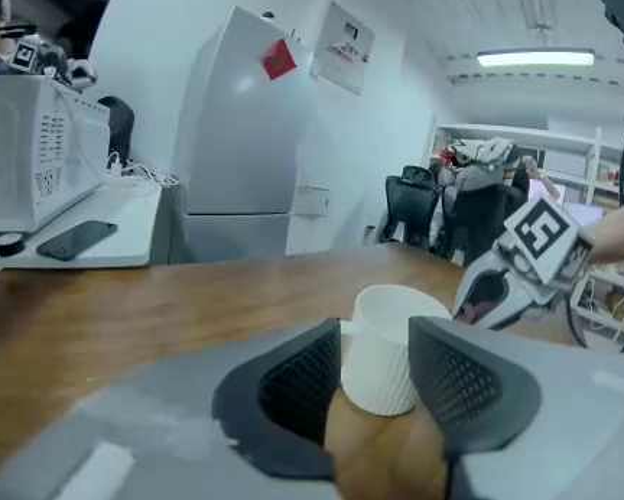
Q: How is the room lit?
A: It is brightly lit, with a long white light fitting glowing on the ceiling.
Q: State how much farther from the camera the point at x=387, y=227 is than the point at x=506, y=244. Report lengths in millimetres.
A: 1647 mm
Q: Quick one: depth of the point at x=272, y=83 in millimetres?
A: 800 mm
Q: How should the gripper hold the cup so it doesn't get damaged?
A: Close the jaws gently and evenly around its sides, and keep it upright while lifting.
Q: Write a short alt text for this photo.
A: A gripper reaches for a cup on a wooden table in a room with a fridge and shelves.
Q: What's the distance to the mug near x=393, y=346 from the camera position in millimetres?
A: 147 mm
